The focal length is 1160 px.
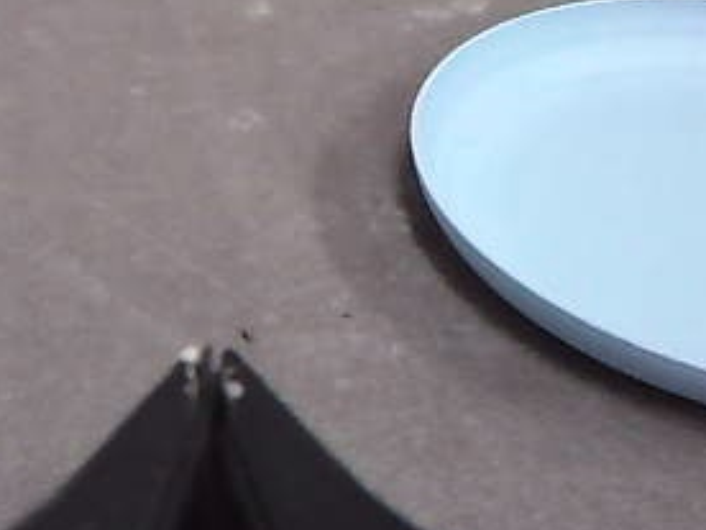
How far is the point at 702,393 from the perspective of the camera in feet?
0.942

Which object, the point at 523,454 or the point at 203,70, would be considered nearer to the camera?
the point at 523,454

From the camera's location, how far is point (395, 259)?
0.342 m

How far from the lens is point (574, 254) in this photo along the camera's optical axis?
34.2 cm

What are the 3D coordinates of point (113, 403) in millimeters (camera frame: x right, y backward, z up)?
(-60, -290, -35)

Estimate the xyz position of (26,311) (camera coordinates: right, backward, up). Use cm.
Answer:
(-9.0, -31.5, -1.3)

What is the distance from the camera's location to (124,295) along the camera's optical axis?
32.2 cm

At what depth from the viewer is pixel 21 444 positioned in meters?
0.279

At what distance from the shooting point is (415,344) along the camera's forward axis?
0.315 metres

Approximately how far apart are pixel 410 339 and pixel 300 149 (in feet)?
0.315

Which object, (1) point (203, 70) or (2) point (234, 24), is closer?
(1) point (203, 70)

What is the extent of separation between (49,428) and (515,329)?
0.411 feet

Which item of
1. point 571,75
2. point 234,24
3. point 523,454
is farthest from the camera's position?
point 234,24

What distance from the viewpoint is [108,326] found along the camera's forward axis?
1.025 feet

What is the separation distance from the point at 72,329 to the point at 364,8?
0.219 m

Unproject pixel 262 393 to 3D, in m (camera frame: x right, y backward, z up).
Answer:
(-0.009, -0.117, -0.013)

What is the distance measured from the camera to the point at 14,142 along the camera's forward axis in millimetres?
381

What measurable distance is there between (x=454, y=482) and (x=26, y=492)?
0.099m

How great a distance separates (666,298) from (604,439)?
2.16 inches

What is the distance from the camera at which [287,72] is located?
0.428 m

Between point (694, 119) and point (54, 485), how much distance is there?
246 mm

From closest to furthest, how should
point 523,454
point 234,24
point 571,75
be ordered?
point 523,454, point 571,75, point 234,24
